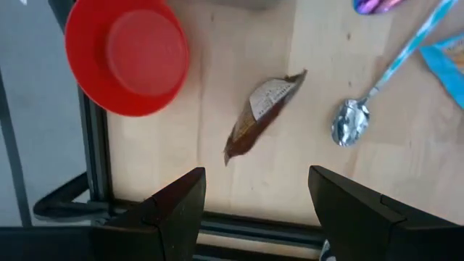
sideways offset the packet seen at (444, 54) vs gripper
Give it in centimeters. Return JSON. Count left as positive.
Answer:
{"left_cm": -18.4}
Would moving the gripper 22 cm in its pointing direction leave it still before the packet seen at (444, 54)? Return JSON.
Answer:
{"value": false}
